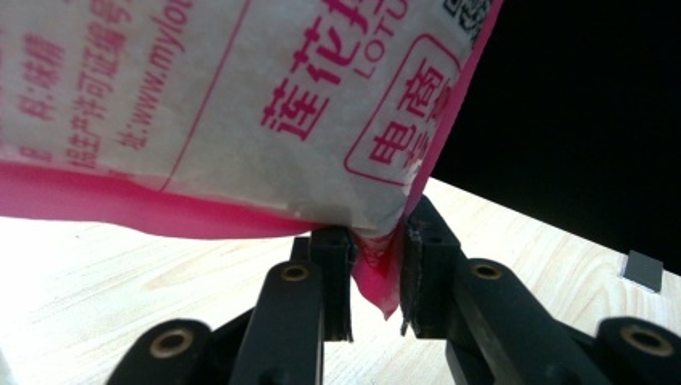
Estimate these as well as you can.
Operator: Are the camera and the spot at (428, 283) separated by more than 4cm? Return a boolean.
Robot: true
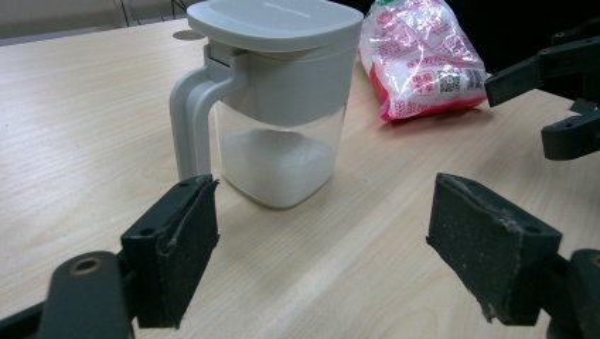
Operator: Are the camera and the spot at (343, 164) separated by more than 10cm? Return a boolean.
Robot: true
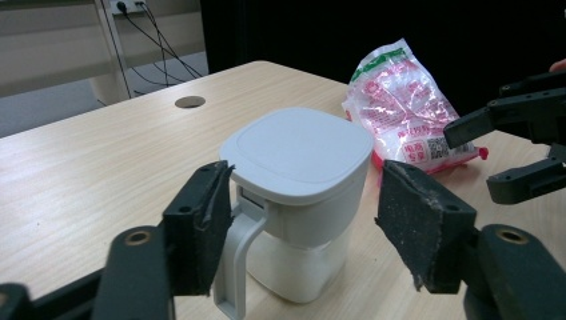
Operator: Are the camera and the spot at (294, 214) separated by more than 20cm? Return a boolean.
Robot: false
